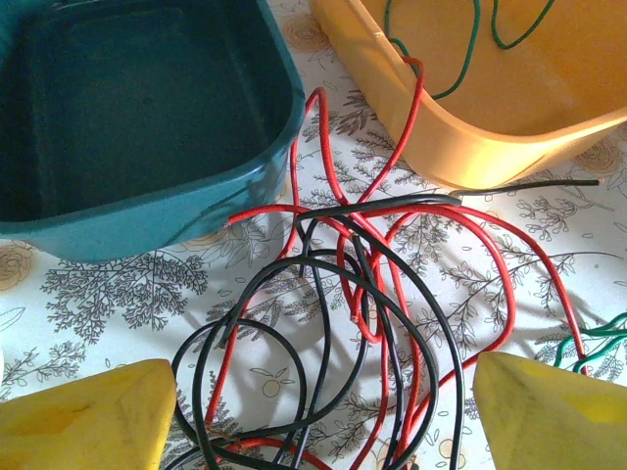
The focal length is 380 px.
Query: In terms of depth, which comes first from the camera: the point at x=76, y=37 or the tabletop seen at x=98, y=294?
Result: tabletop seen at x=98, y=294
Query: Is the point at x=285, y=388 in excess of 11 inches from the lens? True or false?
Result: False.
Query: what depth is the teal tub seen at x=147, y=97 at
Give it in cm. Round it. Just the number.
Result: 25
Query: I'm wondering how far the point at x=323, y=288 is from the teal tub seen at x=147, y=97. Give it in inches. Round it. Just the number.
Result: 7
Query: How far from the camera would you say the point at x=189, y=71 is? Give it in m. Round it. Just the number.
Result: 0.27
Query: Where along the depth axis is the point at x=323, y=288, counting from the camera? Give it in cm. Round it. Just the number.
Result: 21
